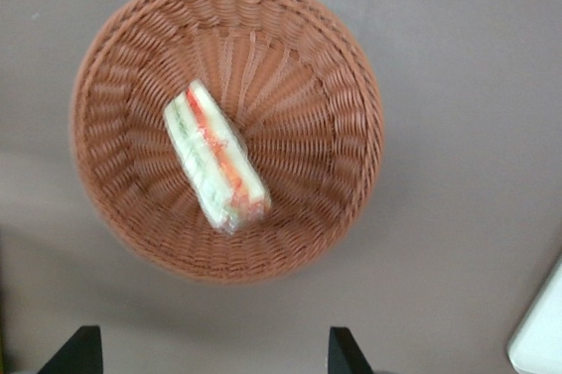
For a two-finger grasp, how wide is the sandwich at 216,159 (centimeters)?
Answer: 5.5
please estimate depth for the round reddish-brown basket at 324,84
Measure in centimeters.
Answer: 37.7
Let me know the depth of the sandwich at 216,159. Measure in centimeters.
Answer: 32.1
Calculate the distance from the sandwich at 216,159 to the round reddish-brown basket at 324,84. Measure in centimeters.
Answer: 14.0
